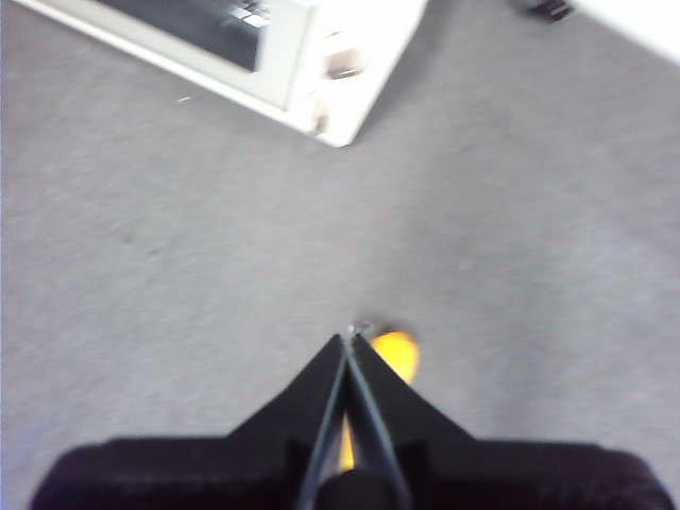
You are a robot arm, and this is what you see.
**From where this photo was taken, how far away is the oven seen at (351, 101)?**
It's roughly 0.399 meters from the lens.

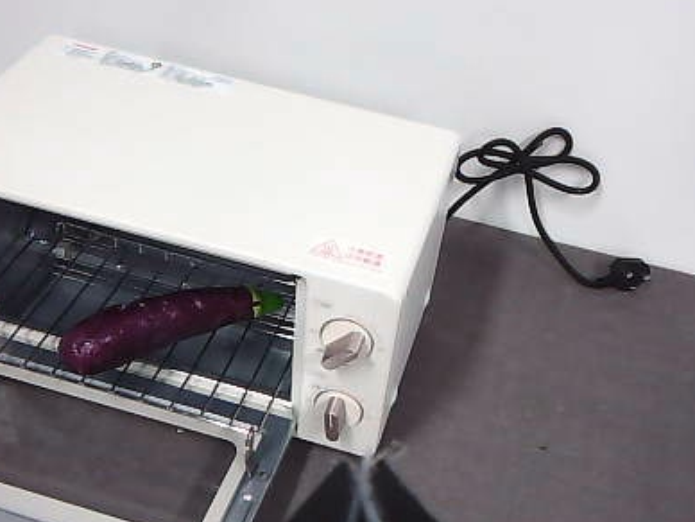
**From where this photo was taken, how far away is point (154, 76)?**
It's roughly 0.683 meters from the lens.

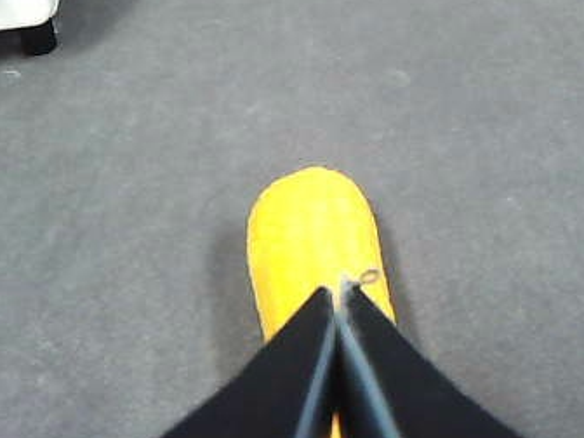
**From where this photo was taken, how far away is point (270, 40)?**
It's roughly 0.428 meters from the lens.

